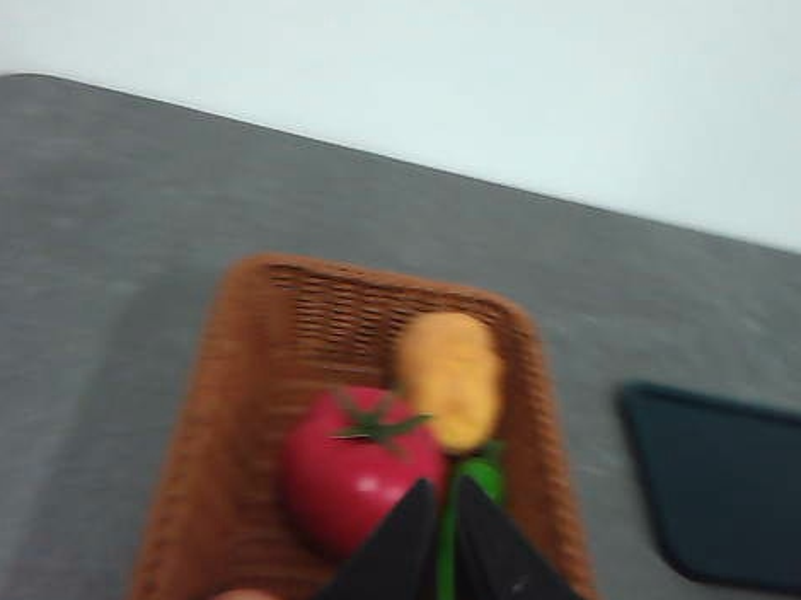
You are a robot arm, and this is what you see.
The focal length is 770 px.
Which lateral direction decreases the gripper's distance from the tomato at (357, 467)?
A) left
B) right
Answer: A
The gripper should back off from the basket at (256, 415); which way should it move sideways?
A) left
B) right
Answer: B
